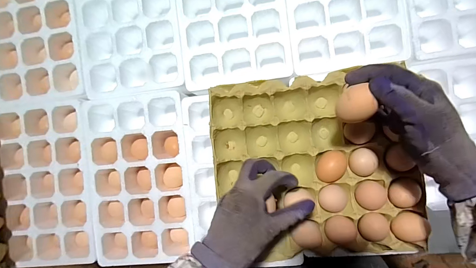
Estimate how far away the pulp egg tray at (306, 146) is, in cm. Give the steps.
Edges: (214, 177), (424, 177)
Physical size ≈ 32.0 cm
Apparent size = 424 − 214 = 210 px
Focal length ≈ 260 px
Distance from the camera = focal length × physical size ÷ apparent size = 260 × 32.0 ÷ 210 = 39.6 cm
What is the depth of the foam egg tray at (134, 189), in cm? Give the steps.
Edges: (130, 95), (142, 264)
Physical size ≈ 31.6 cm
Apparent size = √((142 − 130)² + (264 − 95)²) = 169 px
Distance from the camera = focal length × physical size ÷ apparent size = 260 × 31.6 ÷ 169 = 48.6 cm
